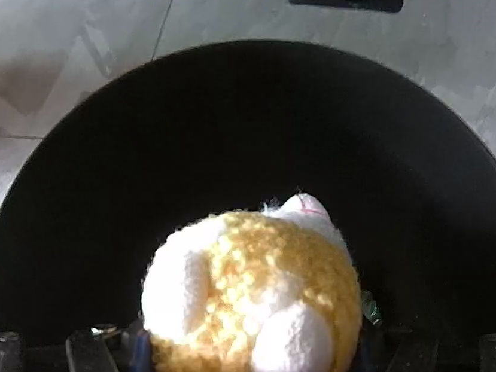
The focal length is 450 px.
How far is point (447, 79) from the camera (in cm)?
51.4
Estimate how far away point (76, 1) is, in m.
0.59
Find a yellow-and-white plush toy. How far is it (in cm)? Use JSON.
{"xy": [250, 300], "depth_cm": 9.4}
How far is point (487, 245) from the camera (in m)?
0.17
